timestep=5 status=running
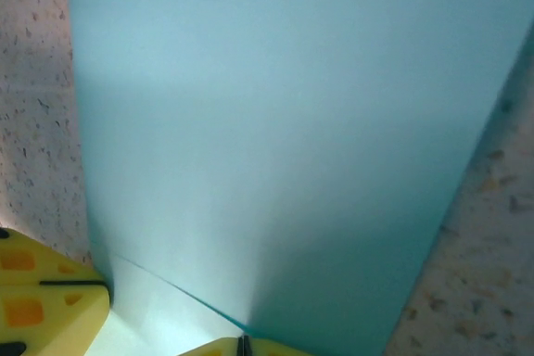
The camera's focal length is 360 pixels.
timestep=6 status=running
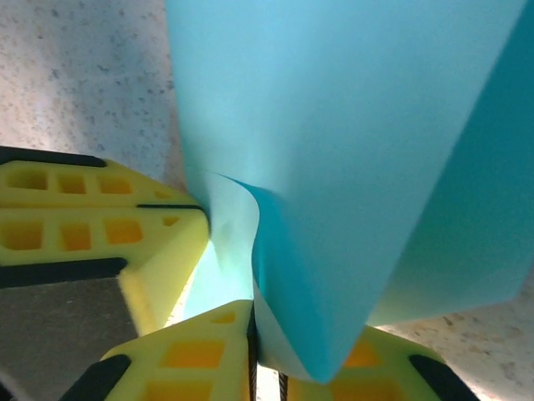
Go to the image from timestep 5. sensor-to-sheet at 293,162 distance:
7.4 cm.
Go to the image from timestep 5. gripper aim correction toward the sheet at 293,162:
1.0 cm right; 5.0 cm up.
